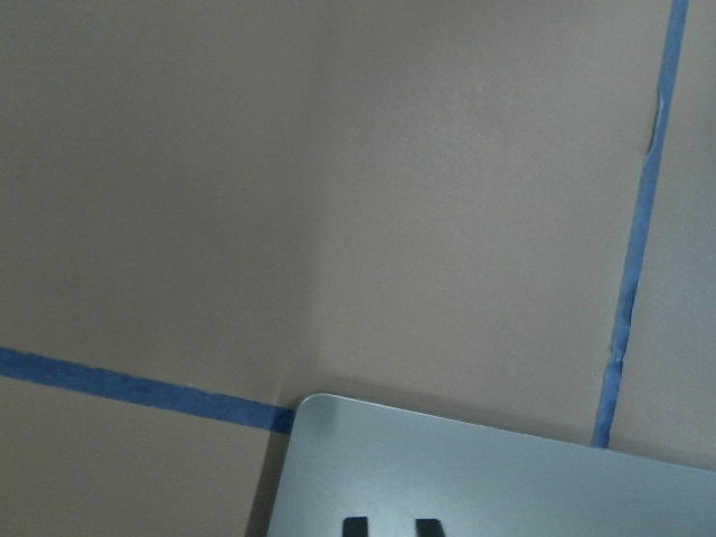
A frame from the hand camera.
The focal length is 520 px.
Distance from camera: which is greater, point (20, 432) or point (486, 376)? Tell me briefly.
As for point (20, 432) and point (486, 376), the farther away is point (486, 376).
Point (652, 48) is how far from the camera? Tell me briefly.
Point (652, 48) has a depth from the camera of 26.3 cm.
Checking: how far is point (659, 104) from my camera right now? Tell me briefly.
Seen from the camera, point (659, 104) lies at a depth of 26.2 cm.
Depth to point (534, 59), please. Tell me briefly.
Point (534, 59) is at a depth of 24.4 cm.
What is the Euclidean distance between point (87, 200) and point (486, 376)? Tell me briefly.
A straight line from point (87, 200) to point (486, 376) would be 17.7 cm long.
what depth is point (87, 200) at
Tell me briefly.
In this image, the depth of point (87, 200) is roughly 19.3 cm.
Compute the depth of point (76, 111) in camera coordinates. Tell me briefly.
The range from the camera to point (76, 111) is 19.3 cm.
